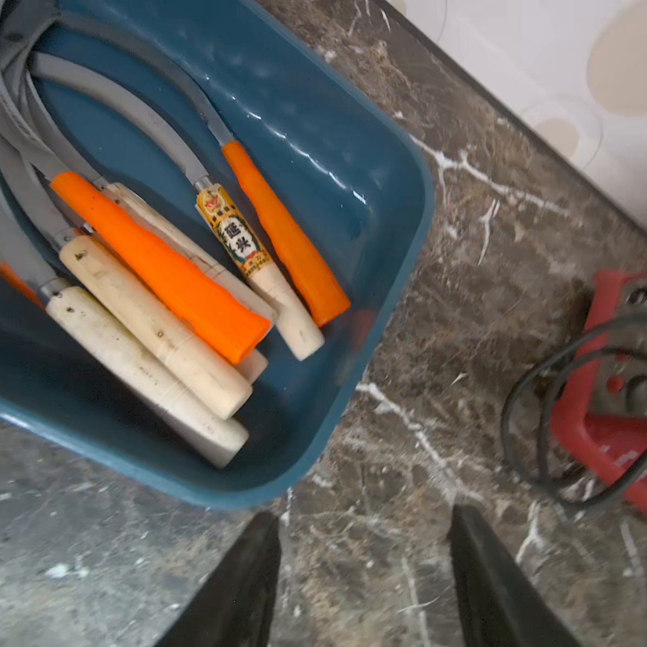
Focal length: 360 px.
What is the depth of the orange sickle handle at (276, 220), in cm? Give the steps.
Actual span: about 14.3 cm
Endpoints: (229, 142), (335, 316)
Apparent span = sqrt((335 - 229)^2 + (316 - 142)^2) = 204 px
Depth = focal length * actual span / apparent span = 360 * 14.3 / 204 = 25.2 cm
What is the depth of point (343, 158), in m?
0.28
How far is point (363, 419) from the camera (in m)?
0.28
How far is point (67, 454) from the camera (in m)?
0.22
